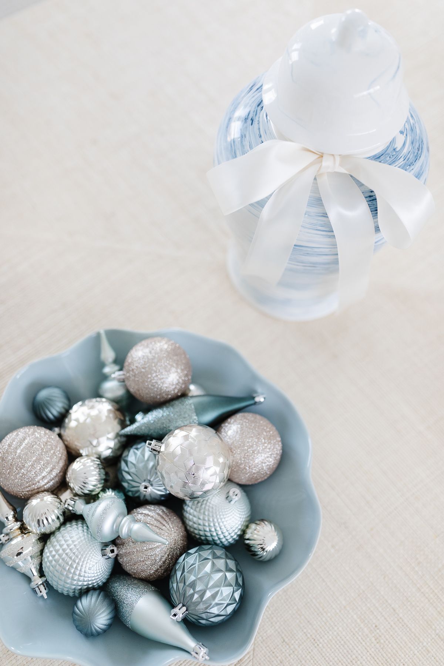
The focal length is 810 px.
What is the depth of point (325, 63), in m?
0.611
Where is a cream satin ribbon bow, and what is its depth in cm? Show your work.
Position in the image: (337, 199)
Endpoints: (211, 187), (423, 223)
Apparent span = sqrt((423 - 211)**2 + (223 - 187)**2) = 215 px
True span ~ 17.9 cm
Distance = focal length * true span / apparent span = 810 * 17.9 / 215 = 67.4 cm
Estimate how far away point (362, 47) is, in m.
0.609
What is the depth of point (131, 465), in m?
0.703
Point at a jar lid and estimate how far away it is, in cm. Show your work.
Position in the image: (338, 85)
Endpoints: (278, 132), (395, 43)
Apparent span = sqrt((395 - 278)**2 + (132 - 43)**2) = 147 px
True span ~ 11.2 cm
Distance = focal length * true span / apparent span = 810 * 11.2 / 147 = 61.7 cm
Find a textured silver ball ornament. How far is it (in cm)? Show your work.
Position in the image: (192, 461)
Endpoints: (148, 442), (228, 477)
Apparent span = sqrt((228 - 148)**2 + (477 - 442)**2) = 87 px
True span ~ 7.0 cm
Distance = focal length * true span / apparent span = 810 * 7.0 / 87 = 65.2 cm
